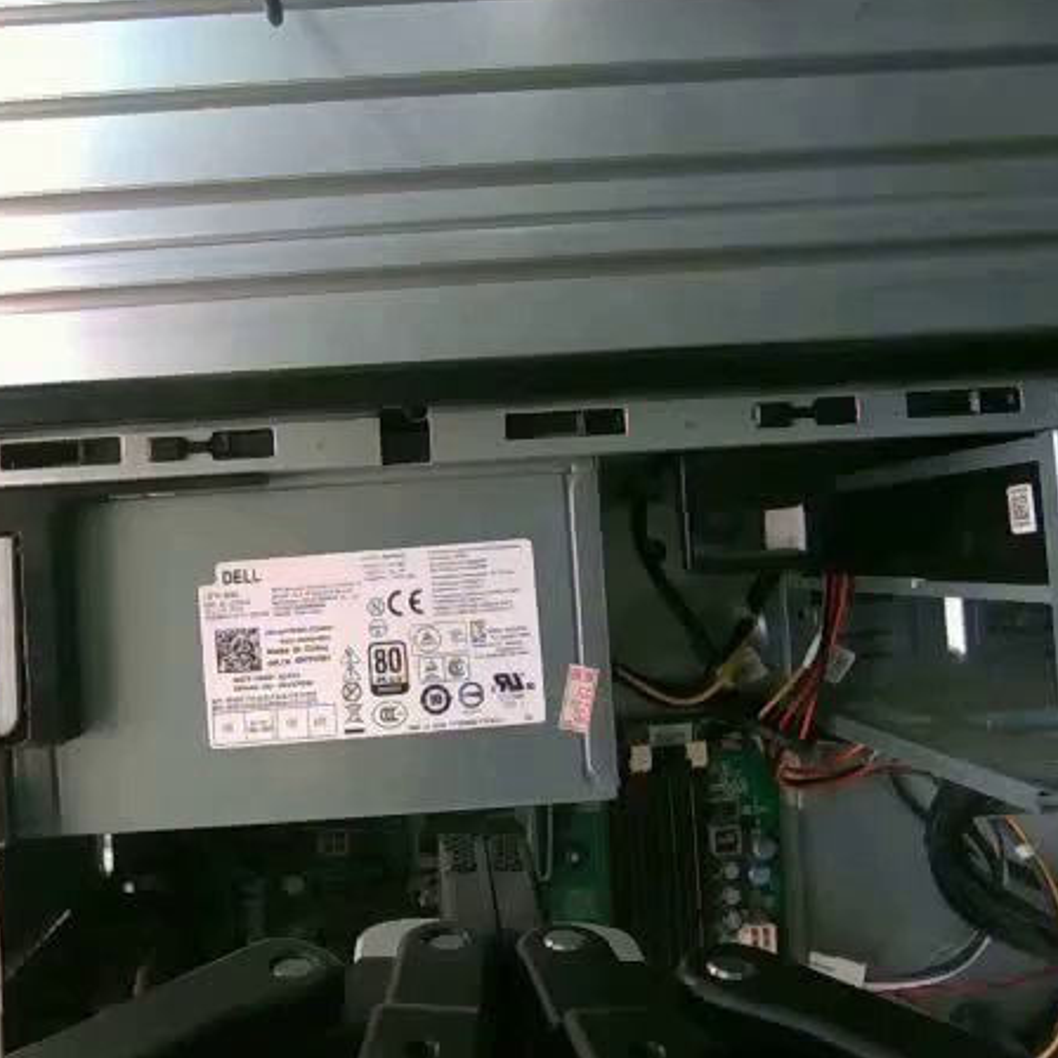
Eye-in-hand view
If you guide a person sharing the camera's view toward the power-supply box at pixel <329, 641> by clock directions, with 12 straight ahead, is it closer to 9 o'clock or 3 o'clock? Answer: 9 o'clock.
Where should a robot be, right or left of the power-supply box at pixel <329, 641>, to push it away from the side edge of the picture it's nearest? Answer: Left.
